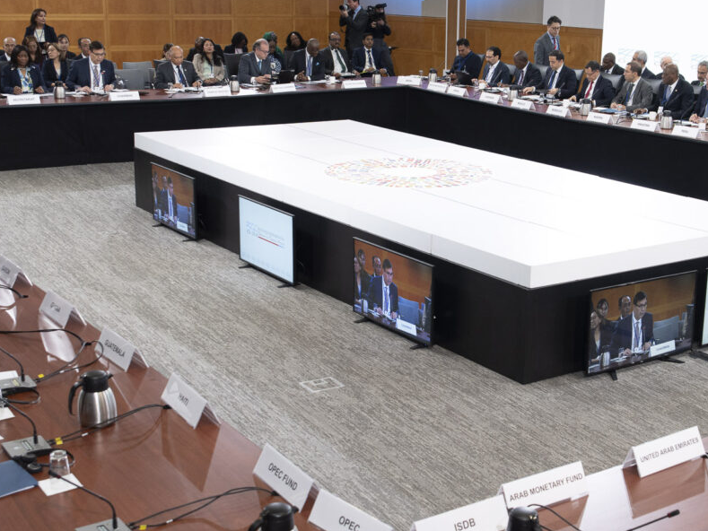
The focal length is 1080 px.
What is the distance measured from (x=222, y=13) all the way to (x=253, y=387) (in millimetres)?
11035

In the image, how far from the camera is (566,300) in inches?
224

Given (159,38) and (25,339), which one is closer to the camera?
(25,339)

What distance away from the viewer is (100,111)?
11.2m

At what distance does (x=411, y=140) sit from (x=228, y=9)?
760cm

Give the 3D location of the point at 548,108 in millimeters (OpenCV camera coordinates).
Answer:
(1973, -1582, 10827)

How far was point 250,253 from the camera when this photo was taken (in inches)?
310

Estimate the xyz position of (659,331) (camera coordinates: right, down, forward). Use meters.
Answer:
(1.74, 0.38, 6.01)

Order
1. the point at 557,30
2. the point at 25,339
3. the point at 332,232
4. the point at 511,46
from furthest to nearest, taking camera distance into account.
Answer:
the point at 511,46
the point at 557,30
the point at 332,232
the point at 25,339

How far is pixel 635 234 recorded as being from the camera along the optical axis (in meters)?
6.06

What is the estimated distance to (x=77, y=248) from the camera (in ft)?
27.4

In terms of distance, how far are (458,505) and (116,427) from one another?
153 centimetres

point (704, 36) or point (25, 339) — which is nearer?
point (25, 339)

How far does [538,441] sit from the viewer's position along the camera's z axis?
5061mm

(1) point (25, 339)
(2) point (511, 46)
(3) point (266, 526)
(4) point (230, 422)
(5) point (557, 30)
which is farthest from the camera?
(2) point (511, 46)

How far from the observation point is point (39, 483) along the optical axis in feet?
10.9

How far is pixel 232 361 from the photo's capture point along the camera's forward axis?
614 centimetres

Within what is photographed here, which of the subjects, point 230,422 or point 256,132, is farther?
point 256,132

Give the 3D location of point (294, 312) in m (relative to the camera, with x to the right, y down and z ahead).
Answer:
(-0.36, 0.30, 6.95)

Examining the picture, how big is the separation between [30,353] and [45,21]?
10.9 meters

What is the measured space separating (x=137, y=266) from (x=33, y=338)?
337cm

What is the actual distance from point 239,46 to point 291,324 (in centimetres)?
855

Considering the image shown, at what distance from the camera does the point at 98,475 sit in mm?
3379
